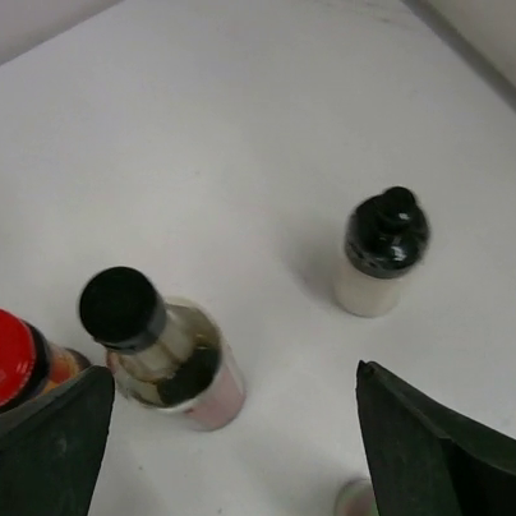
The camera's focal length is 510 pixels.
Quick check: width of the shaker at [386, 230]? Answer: 5.2 centimeters wide.
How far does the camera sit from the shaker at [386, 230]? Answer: Its depth is about 33.1 centimeters.
